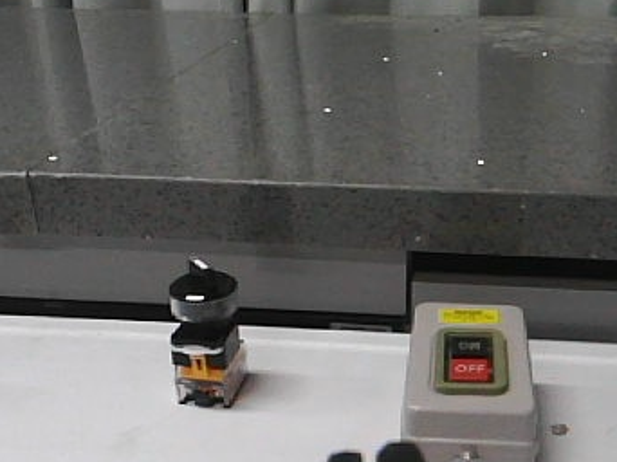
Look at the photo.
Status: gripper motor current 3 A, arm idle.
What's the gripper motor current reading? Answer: 3 A.
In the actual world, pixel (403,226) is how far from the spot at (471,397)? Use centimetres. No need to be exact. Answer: 15 cm.
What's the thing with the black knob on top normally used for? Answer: It's a rotary selector switch, turned by hand to choose a setting on a machine or control panel.
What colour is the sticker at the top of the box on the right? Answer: Yellow.
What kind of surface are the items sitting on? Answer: They're on a flat white surface, in front of a dark speckled stone-like slab.
